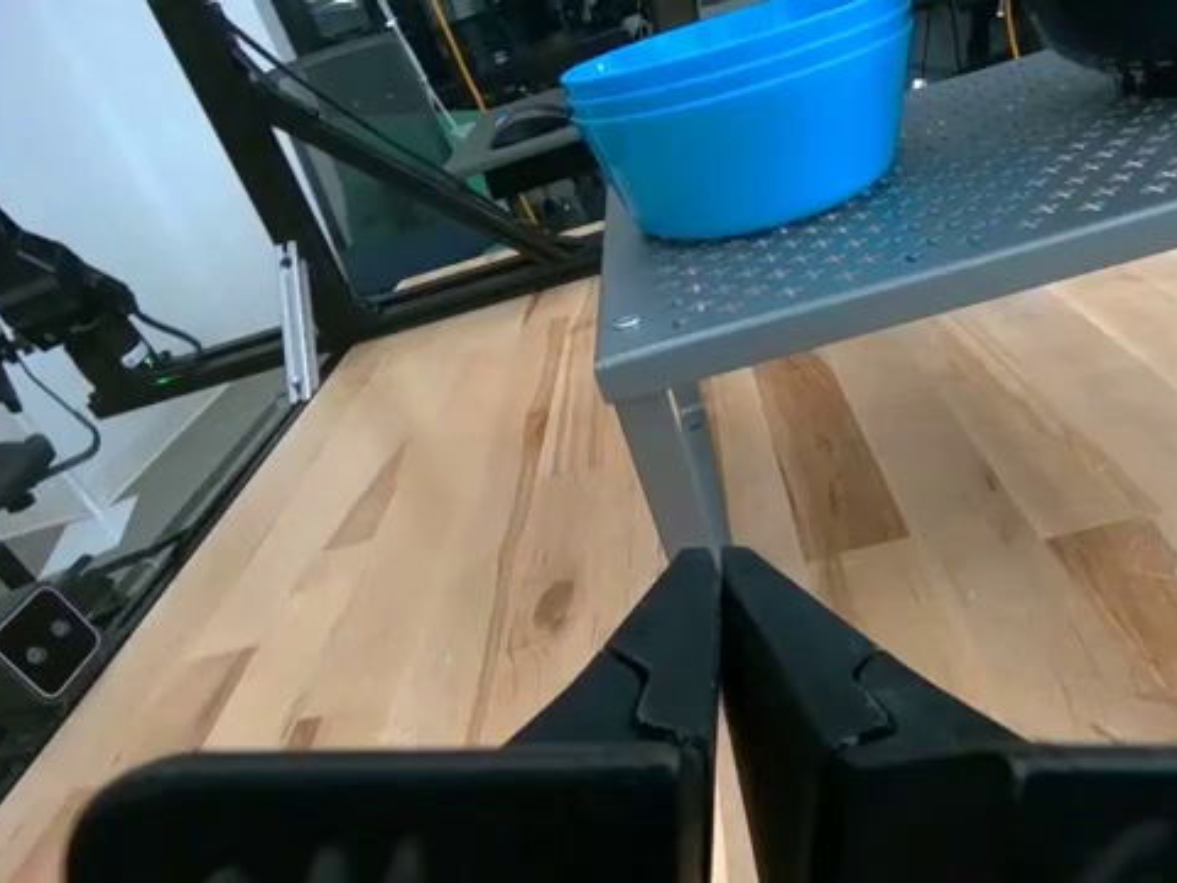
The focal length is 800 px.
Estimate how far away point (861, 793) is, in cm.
5.4
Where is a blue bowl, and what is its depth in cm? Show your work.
Pixel: (734, 163)
Edge pixels: (747, 90), (784, 222)
Size in the image = sqrt((784 - 747)^2 + (222 - 90)^2) = 137 px
True size ≈ 4.3 cm
Distance = focal length * true size / size in the image = 800 * 4.3 / 137 = 25.1 cm
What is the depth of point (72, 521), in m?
2.225
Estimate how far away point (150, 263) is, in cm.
244.9
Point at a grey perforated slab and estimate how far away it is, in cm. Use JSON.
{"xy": [1060, 180], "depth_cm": 23.1}
